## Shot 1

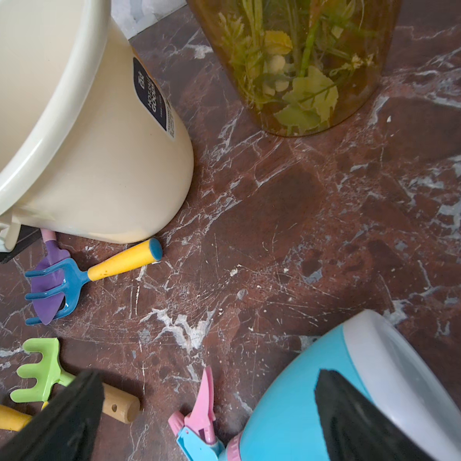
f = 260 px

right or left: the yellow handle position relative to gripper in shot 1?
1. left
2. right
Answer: 1
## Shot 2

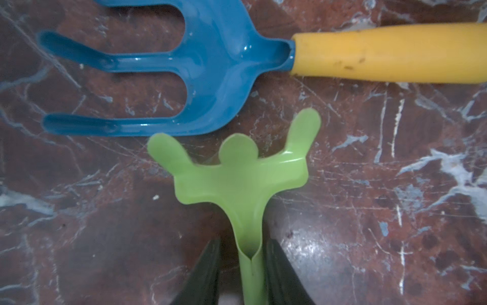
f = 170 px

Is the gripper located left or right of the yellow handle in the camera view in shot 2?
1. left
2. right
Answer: 1
